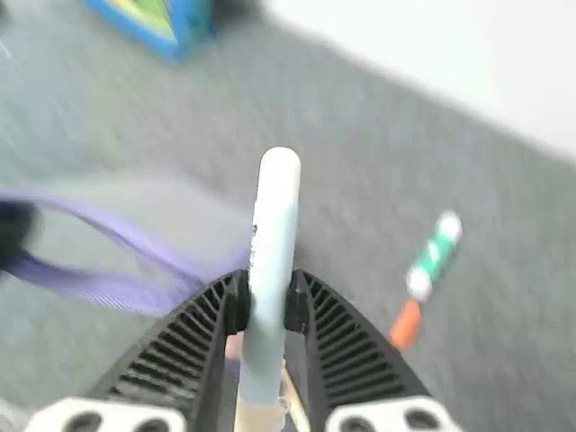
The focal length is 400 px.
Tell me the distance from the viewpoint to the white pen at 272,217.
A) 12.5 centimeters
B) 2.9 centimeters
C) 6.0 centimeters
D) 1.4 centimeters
A)

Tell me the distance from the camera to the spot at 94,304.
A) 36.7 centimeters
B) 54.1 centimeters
A)

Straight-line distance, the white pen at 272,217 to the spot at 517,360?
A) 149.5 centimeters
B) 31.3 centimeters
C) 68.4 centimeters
B)

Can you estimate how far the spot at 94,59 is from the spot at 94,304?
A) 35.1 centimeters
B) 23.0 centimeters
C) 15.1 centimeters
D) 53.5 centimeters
A)

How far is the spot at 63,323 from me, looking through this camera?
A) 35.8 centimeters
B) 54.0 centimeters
A)

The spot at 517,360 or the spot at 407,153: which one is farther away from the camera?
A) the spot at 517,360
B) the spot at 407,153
B)

